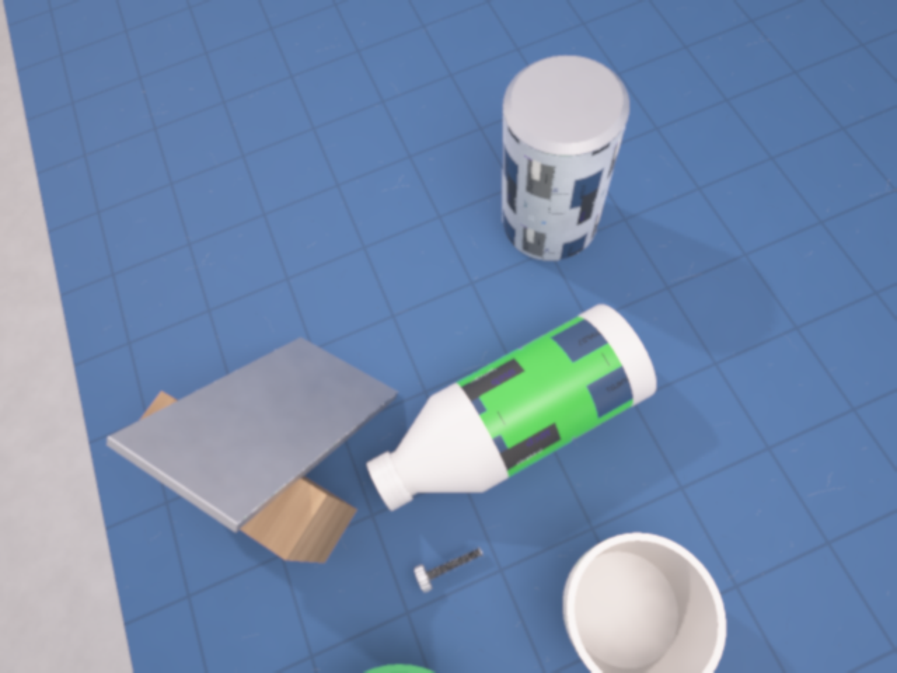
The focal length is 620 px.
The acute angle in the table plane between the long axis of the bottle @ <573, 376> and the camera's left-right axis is 29 deg.
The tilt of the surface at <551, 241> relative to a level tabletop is 90 deg.
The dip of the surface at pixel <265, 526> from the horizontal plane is 0 deg.
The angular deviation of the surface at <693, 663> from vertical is 2 deg.
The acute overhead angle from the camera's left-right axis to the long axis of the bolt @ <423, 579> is 23 deg.
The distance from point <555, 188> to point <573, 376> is 105 mm.
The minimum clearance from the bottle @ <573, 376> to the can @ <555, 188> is 51 mm.
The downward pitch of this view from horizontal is 68 deg.
